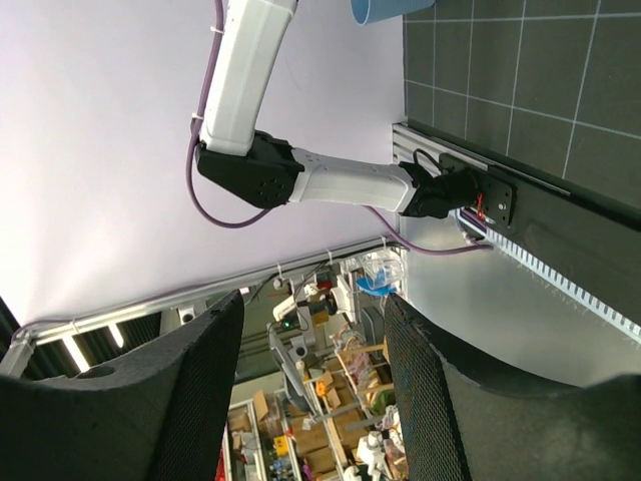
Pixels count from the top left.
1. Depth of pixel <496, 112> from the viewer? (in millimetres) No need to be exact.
578
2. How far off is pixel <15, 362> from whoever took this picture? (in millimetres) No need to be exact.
741
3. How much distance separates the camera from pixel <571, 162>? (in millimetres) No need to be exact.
474
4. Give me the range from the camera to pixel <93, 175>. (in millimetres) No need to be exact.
760
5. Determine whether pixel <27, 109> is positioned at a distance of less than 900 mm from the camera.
yes
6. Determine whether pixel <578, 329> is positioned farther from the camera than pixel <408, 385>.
yes
